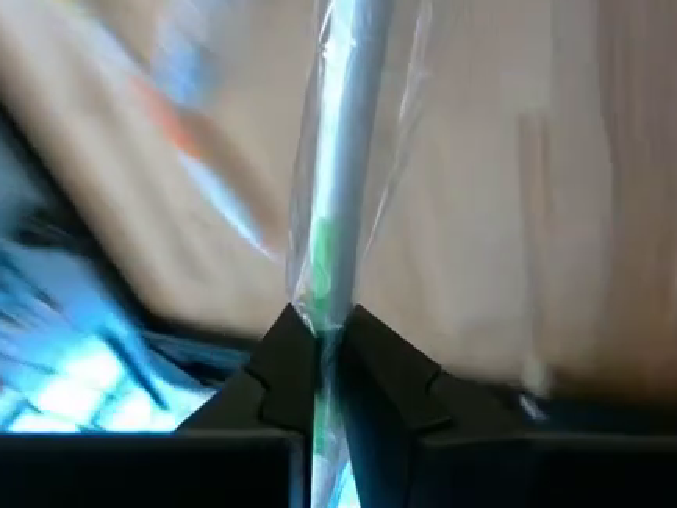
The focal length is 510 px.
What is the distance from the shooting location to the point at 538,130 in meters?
0.20

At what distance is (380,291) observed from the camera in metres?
0.29

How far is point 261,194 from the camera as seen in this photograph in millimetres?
278

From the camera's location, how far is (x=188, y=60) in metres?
0.23

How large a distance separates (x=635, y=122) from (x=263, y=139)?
0.15m

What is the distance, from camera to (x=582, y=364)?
0.893 feet

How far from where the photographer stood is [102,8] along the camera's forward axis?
23.1 cm

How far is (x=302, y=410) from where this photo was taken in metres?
0.06

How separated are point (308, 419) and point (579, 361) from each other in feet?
0.81

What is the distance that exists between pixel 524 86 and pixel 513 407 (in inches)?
7.49

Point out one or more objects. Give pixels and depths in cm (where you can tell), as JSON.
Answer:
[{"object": "wrapped toothbrush", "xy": [321, 310], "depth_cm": 9.7}, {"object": "clear-wrapped toothbrush", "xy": [341, 150]}]

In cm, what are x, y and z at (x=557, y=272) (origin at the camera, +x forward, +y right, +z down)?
(23.9, 9.7, 0.8)

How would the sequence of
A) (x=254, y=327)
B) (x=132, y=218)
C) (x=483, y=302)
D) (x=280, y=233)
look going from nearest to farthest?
(x=483, y=302) < (x=280, y=233) < (x=132, y=218) < (x=254, y=327)

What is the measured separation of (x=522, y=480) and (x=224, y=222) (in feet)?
0.93

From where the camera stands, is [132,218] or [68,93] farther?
[132,218]

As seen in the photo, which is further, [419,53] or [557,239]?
[557,239]

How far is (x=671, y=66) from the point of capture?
6.62 inches

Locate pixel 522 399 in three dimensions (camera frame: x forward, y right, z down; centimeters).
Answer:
(30.2, 10.3, 8.3)
